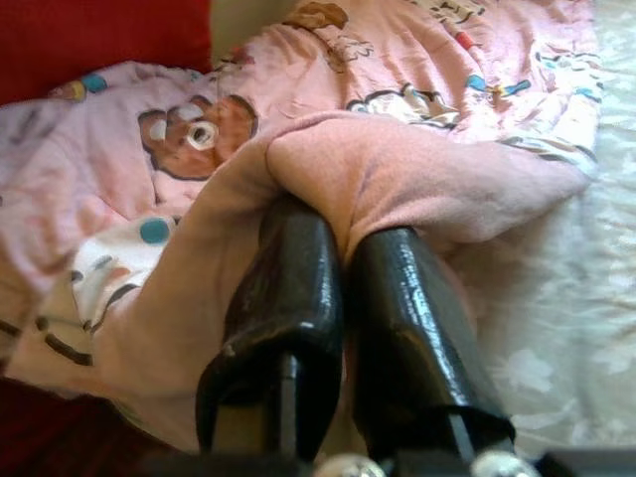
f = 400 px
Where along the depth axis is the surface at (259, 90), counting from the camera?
65.9 centimeters
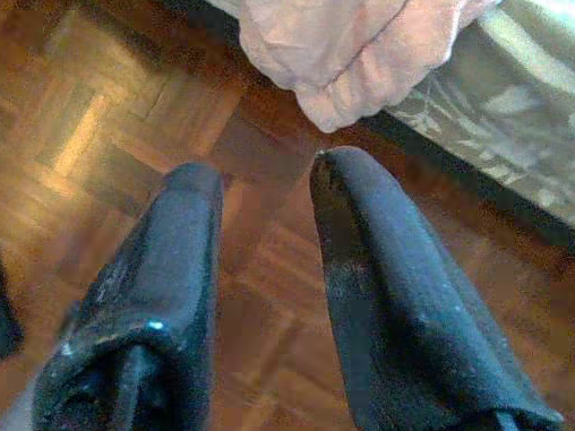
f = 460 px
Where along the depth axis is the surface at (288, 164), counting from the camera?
66.3 centimeters
